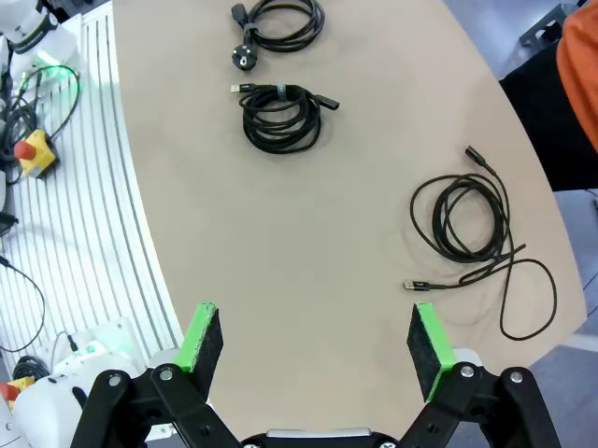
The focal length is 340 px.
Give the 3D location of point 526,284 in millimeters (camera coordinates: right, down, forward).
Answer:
(335, 78, 422)

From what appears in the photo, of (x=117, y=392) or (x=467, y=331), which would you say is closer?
(x=117, y=392)

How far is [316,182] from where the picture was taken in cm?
44.5

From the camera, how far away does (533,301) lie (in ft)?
1.372

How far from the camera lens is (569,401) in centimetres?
119.7

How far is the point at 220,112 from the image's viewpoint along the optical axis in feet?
1.515

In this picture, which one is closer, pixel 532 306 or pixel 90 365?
pixel 532 306

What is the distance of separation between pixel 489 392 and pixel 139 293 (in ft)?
1.963

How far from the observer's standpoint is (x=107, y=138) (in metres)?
0.615

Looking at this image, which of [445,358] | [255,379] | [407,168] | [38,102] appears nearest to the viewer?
[445,358]

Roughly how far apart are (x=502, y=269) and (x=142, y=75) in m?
0.624

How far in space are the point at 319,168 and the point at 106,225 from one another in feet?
1.398

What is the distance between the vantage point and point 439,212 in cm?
43.1

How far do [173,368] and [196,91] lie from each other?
46.6cm

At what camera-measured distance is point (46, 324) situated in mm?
560

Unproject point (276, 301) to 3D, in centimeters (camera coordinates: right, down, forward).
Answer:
(-2.9, 8.7, 42.3)

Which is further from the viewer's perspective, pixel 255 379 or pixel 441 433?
pixel 255 379

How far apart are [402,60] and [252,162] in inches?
11.30

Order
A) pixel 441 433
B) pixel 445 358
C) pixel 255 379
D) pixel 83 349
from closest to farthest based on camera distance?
pixel 441 433, pixel 445 358, pixel 255 379, pixel 83 349

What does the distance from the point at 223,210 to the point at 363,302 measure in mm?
216

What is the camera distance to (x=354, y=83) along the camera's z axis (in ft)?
1.534

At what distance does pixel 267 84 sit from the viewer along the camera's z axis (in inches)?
17.88

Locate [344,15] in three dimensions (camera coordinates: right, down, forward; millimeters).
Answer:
(75, -361, 489)
